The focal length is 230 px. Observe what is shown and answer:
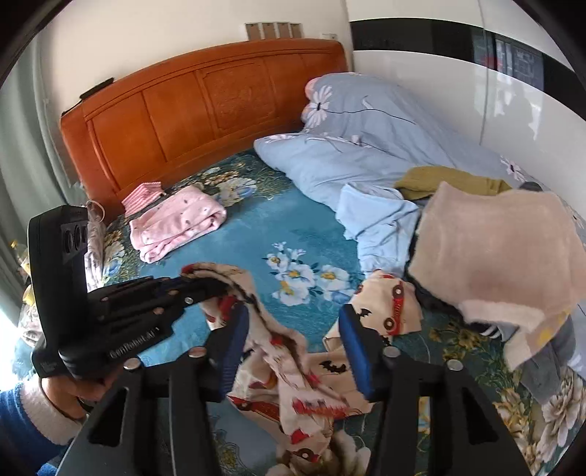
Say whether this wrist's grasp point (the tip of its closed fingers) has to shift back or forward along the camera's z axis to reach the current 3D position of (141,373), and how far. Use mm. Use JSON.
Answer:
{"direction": "back", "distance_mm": 66}

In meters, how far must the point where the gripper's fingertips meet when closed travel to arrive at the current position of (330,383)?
0.23

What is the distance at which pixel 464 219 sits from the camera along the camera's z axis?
316 millimetres

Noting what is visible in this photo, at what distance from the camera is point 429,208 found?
1.336 feet

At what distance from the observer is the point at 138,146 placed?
0.75m

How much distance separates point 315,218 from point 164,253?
44.5 centimetres

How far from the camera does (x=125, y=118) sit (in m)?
0.64

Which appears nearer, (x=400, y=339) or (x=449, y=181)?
(x=400, y=339)

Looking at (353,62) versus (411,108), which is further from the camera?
(353,62)

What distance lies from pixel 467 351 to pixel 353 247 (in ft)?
1.12

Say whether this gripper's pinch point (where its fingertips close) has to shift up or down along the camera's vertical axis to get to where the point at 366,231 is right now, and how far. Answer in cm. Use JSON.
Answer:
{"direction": "up", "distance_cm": 7.7}

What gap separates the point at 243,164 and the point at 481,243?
0.93 meters

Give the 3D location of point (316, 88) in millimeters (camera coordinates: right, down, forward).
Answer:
(134, -859, 960)

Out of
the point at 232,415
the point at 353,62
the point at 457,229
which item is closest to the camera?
the point at 232,415

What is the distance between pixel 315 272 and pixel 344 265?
0.07m

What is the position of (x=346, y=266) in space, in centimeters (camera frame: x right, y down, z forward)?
(11.8, 3.5, 47.0)

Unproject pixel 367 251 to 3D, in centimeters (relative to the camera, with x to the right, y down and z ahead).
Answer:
(16.4, 0.3, 46.3)

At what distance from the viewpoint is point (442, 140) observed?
2.181 feet

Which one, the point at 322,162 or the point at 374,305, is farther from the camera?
the point at 322,162

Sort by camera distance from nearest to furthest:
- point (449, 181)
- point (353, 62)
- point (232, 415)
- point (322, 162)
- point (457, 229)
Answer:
point (232, 415) → point (457, 229) → point (449, 181) → point (322, 162) → point (353, 62)

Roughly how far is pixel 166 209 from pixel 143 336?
666 mm

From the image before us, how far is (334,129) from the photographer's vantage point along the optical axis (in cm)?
90.2

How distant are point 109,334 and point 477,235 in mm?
474

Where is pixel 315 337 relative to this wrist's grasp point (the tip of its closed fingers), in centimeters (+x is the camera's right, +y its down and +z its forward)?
(4.1, 11.4, 23.8)

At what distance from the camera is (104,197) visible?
74.5cm

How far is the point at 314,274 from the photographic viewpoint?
0.47m

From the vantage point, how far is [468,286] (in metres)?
0.28
